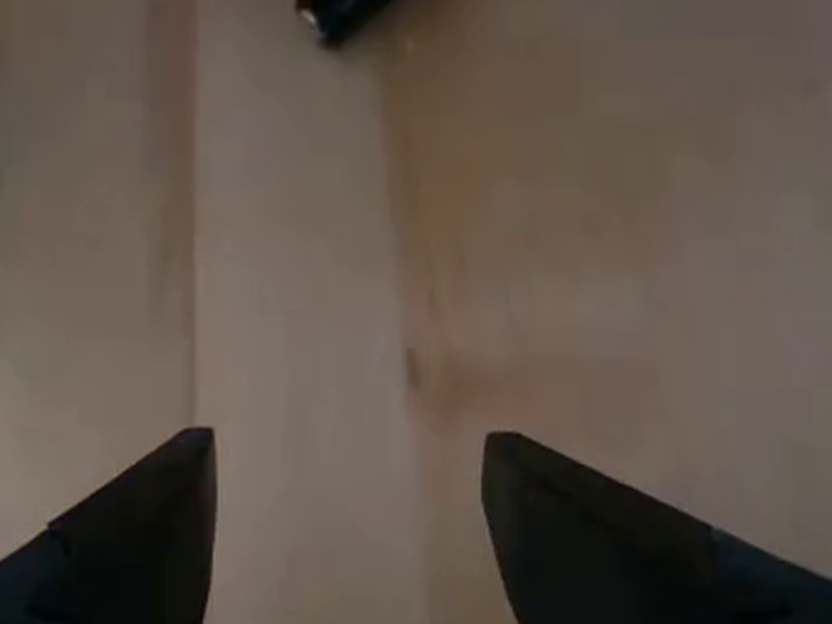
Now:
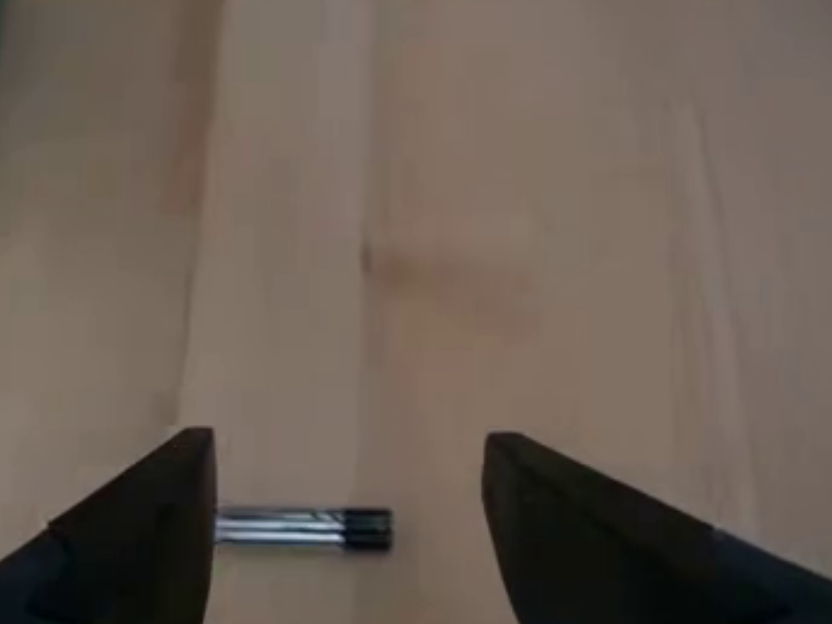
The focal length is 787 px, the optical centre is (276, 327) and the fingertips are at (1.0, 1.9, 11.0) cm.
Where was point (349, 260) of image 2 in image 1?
[390, 375]
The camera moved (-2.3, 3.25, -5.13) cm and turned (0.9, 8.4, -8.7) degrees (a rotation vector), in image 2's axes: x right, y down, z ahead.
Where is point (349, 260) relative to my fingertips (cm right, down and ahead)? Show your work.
Same point in image 1: (390, 375)
Lens distortion: small
Without the rotation = (390, 375) rotated by (-0.9, -8.4, 8.7) degrees = (265, 395)
Disparity in y = 395 - 260 = 135 px
Pixels from centre = 395 - 327 = 68 px
Depth = (focal length × move down - pixels from centre × move ahead) / disparity = (787 × 3.25 - 68 × (-5.13)) / 135 = (2557.75 - (-348.84)) / 135 = 2906.59 / 135 = 21.5 cm
Right of the camera = (x - centre x) × depth / focal length = (349 - 276) × 21.5 / 787 = 2.0 cm
Down from the camera = (y - centre y) × depth / focal length = (260 - 327) × 21.5 / 787 = -1.8 cm
Offset = (right, down, depth) - fingertips = (2.0, -1.8, 21.5) - (1.0, 1.9, 11.0) = (1.0, -3.7, 10.5) cm
Between the fingers? no
